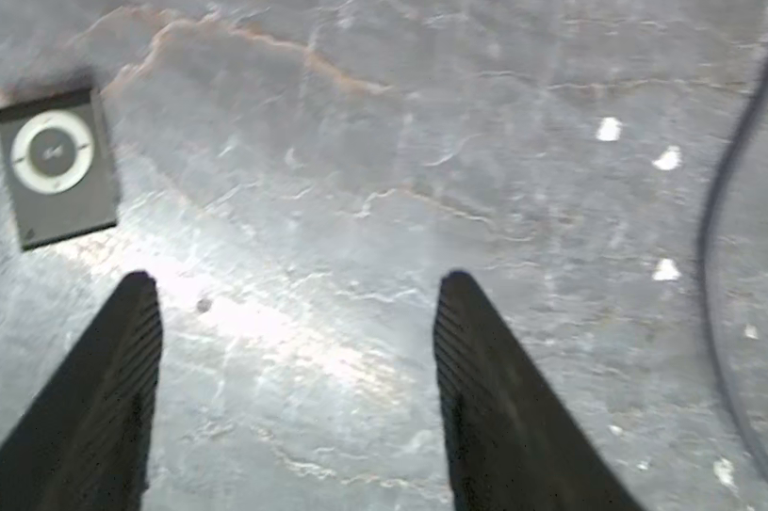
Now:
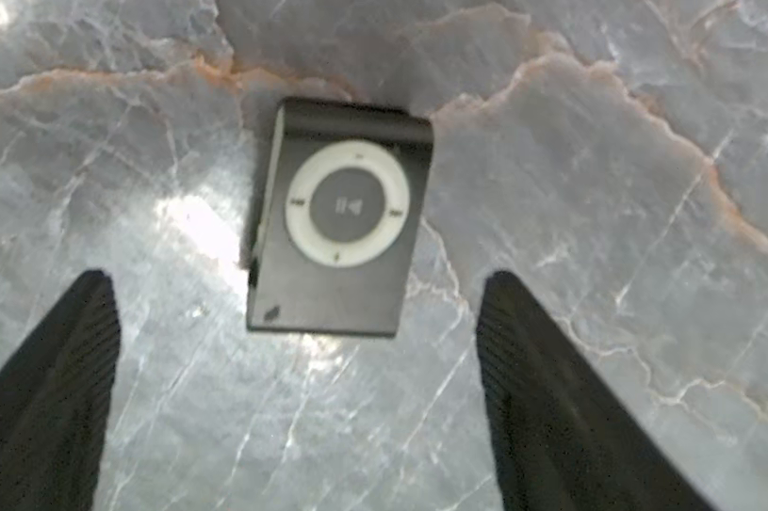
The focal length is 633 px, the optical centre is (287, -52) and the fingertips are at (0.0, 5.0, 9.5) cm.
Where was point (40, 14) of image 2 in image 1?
out of view
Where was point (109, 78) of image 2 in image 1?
out of view
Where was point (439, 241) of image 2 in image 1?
[147, 162]
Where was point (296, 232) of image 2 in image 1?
[24, 179]
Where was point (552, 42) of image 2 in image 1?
[169, 15]
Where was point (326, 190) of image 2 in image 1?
[35, 148]
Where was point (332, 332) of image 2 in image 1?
[74, 235]
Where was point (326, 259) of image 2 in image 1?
[50, 189]
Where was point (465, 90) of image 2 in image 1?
[124, 63]
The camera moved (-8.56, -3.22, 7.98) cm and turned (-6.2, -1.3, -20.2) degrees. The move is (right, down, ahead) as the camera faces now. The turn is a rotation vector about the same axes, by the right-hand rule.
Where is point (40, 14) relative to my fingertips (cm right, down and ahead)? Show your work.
In image 1: out of view, so can't triangulate
Depth ≈ 10.5 cm
Right of the camera = (x − centre x) × depth ÷ focal length = (40 − 287) × 10.5 ÷ 633 = -4.1 cm
Down from the camera = (y − centre y) × depth ÷ focal length = (14 − (-52)) × 10.5 ÷ 633 = 1.1 cm
From the fingertips = (right, down, depth) − fingertips = (-4.1, 1.1, 10.5) − (0.0, 5.0, 9.5) = (-4.1, -3.9, 1.0) cm
Is that point where the fingertips would close? no
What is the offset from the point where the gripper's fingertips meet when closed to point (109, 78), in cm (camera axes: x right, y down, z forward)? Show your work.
In image 1: out of view, so can't triangulate
Depth ≈ 10.9 cm
Right of the camera = (x − centre x) × depth ÷ focal length = (109 − 287) × 10.9 ÷ 633 = -3.1 cm
Down from the camera = (y − centre y) × depth ÷ focal length = (78 − (-52)) × 10.9 ÷ 633 = 2.2 cm
From the fingertips = (right, down, depth) − fingertips = (-3.1, 2.2, 10.9) − (0.0, 5.0, 9.5) = (-3.1, -2.8, 1.4) cm
Is that point where the fingertips would close? no
